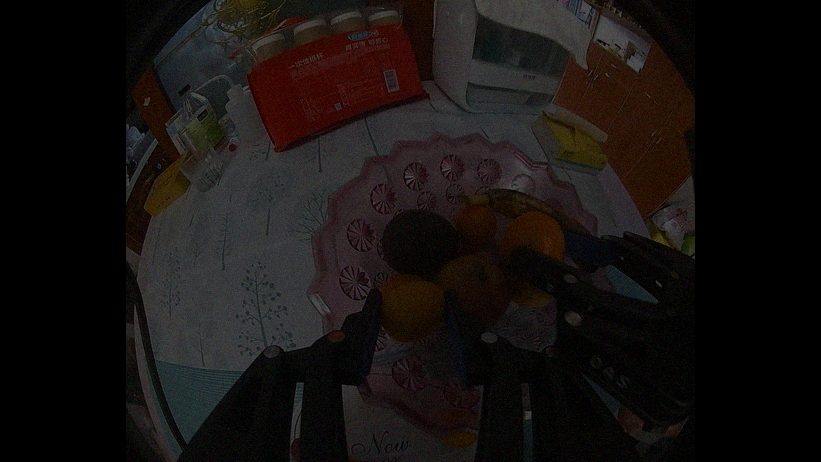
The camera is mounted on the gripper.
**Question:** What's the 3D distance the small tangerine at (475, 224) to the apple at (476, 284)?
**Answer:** Around 6.6 cm.

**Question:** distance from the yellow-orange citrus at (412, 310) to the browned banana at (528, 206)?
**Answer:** Around 16.2 cm.

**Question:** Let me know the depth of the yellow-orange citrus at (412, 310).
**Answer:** Around 10.0 cm.

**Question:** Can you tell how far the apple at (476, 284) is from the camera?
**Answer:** Around 15.5 cm.

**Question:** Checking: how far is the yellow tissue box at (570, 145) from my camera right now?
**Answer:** Around 26.1 cm.

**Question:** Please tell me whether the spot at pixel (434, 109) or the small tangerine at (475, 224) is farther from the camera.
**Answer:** The spot at pixel (434, 109).

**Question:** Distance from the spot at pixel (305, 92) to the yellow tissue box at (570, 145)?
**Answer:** Around 42.4 cm.

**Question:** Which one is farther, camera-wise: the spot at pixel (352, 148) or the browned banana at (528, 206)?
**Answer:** The spot at pixel (352, 148).

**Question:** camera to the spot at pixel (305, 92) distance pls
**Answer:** Around 24.3 cm.

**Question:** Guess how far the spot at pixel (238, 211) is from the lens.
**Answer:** Around 25.3 cm.

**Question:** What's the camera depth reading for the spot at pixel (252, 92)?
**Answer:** Around 20.8 cm.

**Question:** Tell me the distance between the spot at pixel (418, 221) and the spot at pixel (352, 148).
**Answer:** Around 20.3 cm.

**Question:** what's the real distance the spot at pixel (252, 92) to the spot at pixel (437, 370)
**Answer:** Around 42.4 cm.

